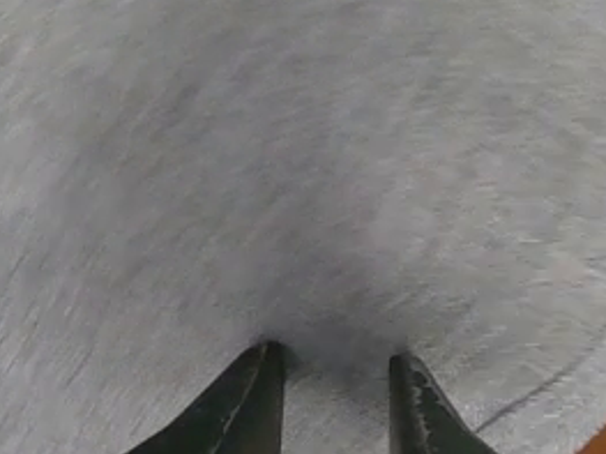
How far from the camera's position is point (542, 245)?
141 millimetres

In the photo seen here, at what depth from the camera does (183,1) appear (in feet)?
0.406

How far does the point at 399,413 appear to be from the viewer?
0.134m

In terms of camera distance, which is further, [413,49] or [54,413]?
[54,413]

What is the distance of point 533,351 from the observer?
0.498 feet

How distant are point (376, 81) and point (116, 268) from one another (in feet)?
0.170

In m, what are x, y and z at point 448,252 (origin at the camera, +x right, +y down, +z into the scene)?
(0.023, 0.004, 0.142)

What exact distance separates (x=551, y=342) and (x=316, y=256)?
0.044 m

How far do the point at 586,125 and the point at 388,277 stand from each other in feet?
0.129

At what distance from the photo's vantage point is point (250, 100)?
131 mm

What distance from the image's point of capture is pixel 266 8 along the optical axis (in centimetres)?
12.4

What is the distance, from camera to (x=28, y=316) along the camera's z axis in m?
0.152

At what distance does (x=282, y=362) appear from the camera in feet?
0.495

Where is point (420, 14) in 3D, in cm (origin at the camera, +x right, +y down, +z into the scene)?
(1.6, -2.9, 12.3)

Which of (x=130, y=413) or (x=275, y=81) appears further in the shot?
(x=130, y=413)

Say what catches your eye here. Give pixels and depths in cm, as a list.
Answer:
- cloth (326, 8): 12.3 cm

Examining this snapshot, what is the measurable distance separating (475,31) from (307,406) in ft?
0.239
